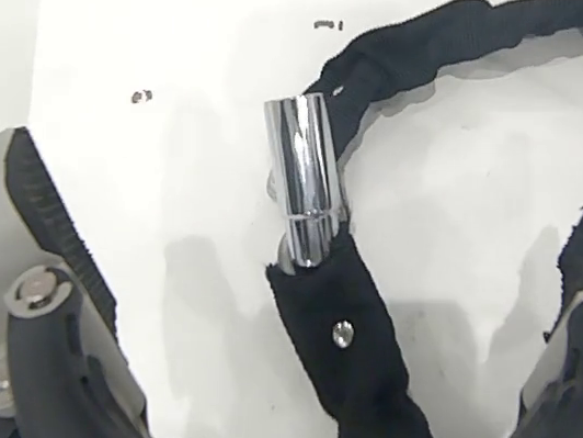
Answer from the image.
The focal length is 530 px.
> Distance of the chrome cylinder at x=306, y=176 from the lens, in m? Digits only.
0.145
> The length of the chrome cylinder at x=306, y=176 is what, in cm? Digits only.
4.7
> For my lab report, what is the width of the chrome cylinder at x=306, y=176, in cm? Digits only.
2.0
